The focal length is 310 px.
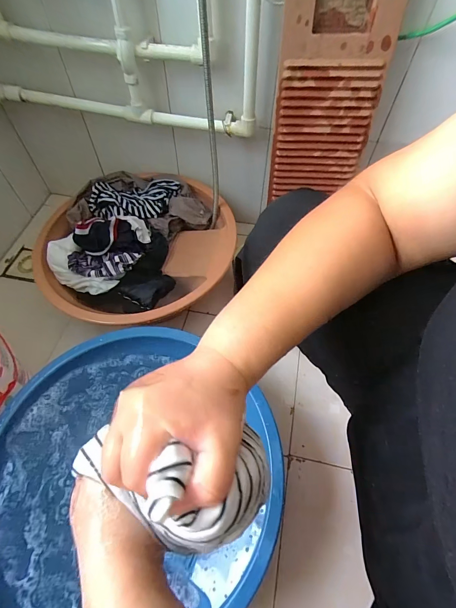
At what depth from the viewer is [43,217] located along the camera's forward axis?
1.063 m

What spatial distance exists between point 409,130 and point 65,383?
920mm

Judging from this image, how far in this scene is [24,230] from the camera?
1036 millimetres

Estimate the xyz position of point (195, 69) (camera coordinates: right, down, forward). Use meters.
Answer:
(-0.068, -0.491, 0.658)

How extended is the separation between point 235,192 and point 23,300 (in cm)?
69.4

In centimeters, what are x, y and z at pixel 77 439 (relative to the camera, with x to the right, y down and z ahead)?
(-27.0, 24.4, 56.4)

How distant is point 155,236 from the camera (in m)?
0.794

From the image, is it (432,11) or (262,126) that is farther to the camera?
(262,126)

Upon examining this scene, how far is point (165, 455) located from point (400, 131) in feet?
2.760

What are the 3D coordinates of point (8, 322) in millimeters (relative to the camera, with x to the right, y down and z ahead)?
(-636, 54, 911)

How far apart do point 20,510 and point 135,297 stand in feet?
1.357

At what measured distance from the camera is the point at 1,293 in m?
0.907

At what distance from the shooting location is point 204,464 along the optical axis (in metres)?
0.171

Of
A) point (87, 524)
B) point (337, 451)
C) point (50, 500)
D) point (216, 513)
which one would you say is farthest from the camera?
point (337, 451)

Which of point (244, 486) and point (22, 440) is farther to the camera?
point (22, 440)

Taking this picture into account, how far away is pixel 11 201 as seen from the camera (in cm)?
98.0

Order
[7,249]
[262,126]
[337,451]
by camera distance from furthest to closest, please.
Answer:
[7,249] → [262,126] → [337,451]

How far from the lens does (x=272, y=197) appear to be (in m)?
0.760

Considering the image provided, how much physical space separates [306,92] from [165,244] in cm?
44.4

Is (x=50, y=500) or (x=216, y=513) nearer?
(x=216, y=513)

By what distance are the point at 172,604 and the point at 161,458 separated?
0.094 meters

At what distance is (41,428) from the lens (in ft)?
1.868

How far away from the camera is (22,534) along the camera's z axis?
49.0cm
